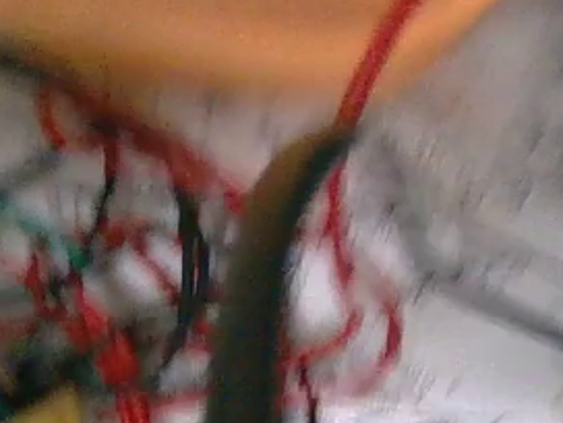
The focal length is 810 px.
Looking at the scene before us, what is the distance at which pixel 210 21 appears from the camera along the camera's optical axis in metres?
0.23

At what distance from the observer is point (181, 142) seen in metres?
0.23

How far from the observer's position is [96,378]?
21.3 cm

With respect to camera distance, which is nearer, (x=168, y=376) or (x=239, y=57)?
(x=239, y=57)

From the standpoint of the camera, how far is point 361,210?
21.8 cm

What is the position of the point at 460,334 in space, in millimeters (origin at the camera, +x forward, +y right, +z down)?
(209, 47, 32)

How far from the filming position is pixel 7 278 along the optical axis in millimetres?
227

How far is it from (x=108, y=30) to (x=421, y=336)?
0.11m

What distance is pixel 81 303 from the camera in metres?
0.22

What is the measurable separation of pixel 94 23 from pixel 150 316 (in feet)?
0.28

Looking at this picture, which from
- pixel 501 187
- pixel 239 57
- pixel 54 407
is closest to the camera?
pixel 239 57

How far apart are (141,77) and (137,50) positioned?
68 mm

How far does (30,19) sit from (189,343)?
0.291 feet

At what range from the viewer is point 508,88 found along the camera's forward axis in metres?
0.22

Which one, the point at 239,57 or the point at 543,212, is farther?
the point at 543,212

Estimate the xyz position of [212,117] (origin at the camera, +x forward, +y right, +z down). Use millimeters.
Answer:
(228, -18, -25)

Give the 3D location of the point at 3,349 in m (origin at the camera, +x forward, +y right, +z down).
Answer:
(0.222, -0.073, 0.037)

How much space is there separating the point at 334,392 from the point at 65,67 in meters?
0.11

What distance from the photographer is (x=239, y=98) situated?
0.747 feet

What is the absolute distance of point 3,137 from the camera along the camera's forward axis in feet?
0.77

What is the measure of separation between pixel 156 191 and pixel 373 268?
0.204ft

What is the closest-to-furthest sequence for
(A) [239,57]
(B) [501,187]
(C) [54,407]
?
1. (A) [239,57]
2. (C) [54,407]
3. (B) [501,187]

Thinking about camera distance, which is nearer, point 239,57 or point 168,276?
point 239,57
